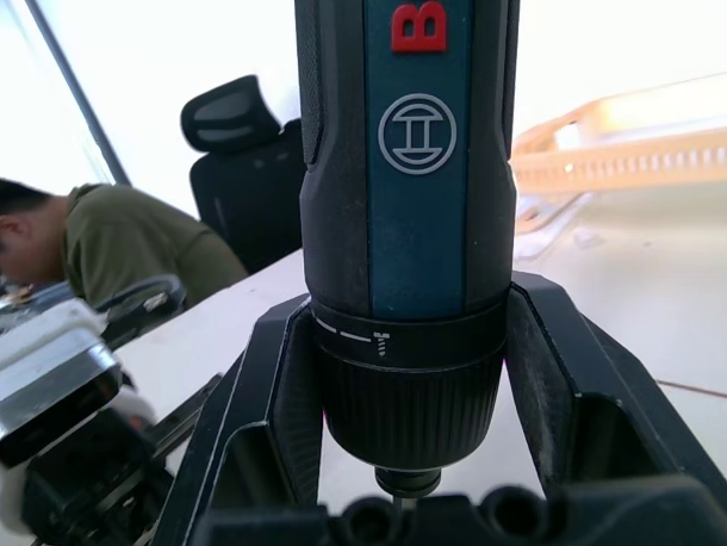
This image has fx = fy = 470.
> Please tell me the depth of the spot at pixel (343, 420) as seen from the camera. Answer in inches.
Estimated at 3.4 inches.
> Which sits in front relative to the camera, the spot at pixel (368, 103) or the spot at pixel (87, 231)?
Going with the spot at pixel (368, 103).
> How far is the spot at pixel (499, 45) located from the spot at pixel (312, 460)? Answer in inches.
Best guess: 2.8 inches.
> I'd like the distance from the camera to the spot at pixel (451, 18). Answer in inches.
About 2.5 inches from the camera.
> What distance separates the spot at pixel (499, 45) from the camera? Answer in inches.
I'd estimate 2.6 inches.
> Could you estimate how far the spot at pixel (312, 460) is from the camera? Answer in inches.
3.1 inches, roughly.
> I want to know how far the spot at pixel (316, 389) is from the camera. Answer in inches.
Roughly 3.4 inches from the viewpoint.
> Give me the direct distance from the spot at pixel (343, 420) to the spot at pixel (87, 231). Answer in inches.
Close to 38.1 inches.
